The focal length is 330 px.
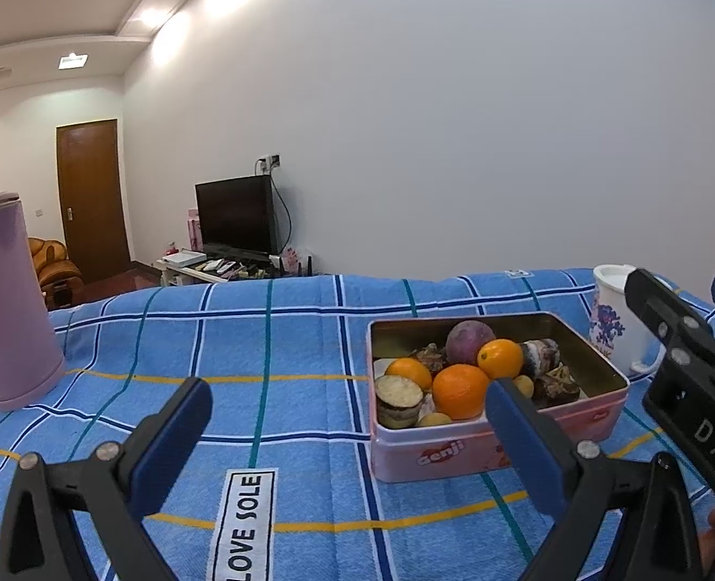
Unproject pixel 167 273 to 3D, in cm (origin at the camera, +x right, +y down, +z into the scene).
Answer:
(-145.5, -12.9, 222.0)

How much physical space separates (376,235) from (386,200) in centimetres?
17.2

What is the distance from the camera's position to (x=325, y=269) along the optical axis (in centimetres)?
174.0

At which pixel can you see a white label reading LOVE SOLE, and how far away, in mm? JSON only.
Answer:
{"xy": [243, 532], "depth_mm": 143}

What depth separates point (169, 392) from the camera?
271mm

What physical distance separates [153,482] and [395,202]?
1435mm

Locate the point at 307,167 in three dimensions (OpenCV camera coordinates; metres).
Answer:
(-0.261, -0.642, 1.625)

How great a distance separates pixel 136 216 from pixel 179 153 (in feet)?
4.889

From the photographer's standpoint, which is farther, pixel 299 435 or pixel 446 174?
pixel 446 174

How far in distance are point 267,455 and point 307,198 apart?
1.603 metres

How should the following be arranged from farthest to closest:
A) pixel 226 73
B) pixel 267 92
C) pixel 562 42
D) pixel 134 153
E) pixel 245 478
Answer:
pixel 134 153 > pixel 226 73 > pixel 267 92 > pixel 562 42 > pixel 245 478

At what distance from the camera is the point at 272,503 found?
167mm

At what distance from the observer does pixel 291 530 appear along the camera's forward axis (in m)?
0.147

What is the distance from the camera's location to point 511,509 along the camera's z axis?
153 millimetres

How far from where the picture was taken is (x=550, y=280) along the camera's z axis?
0.374 meters

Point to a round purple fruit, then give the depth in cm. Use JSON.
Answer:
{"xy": [469, 341], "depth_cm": 27.4}

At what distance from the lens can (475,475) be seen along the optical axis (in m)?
0.186

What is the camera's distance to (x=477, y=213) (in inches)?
48.07

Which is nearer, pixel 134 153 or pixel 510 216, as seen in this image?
pixel 510 216
